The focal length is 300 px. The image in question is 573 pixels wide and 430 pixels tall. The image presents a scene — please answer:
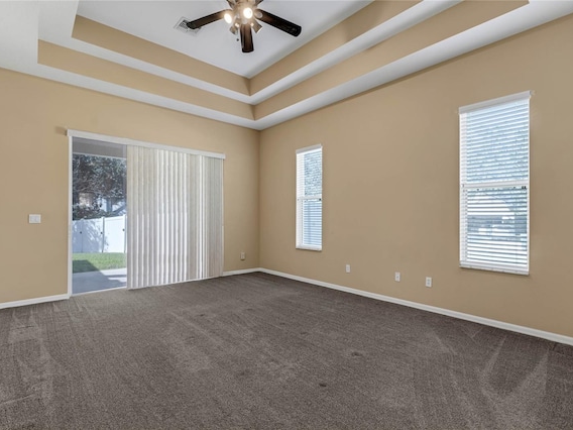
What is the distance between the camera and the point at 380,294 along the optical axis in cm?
426

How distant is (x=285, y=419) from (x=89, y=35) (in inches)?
182

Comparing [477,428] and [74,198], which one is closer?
[477,428]

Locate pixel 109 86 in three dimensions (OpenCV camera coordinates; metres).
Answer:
(-2.54, -1.85, 4.44)

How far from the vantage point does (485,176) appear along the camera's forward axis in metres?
3.28

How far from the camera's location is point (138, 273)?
16.5 ft

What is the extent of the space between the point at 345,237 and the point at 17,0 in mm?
4479

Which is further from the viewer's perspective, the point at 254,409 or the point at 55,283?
the point at 55,283

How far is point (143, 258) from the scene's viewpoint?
5088 millimetres

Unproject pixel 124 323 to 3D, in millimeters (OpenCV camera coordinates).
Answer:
(-1783, 1198, 3401)

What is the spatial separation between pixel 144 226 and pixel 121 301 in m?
1.28

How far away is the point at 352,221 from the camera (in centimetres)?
468

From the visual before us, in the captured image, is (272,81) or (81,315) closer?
(81,315)

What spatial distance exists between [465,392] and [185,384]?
1.92 meters

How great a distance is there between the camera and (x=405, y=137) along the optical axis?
3.98 m

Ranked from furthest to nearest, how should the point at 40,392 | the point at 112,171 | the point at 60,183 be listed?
the point at 112,171 → the point at 60,183 → the point at 40,392

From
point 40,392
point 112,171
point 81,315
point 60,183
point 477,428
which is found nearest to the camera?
point 477,428

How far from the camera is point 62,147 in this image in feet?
14.4

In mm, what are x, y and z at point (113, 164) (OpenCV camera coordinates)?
(-3137, -926, 5605)

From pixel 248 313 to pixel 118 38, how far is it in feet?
12.8

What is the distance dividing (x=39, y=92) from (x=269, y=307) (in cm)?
425

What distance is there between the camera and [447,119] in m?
3.55

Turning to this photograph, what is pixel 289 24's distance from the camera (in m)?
3.25
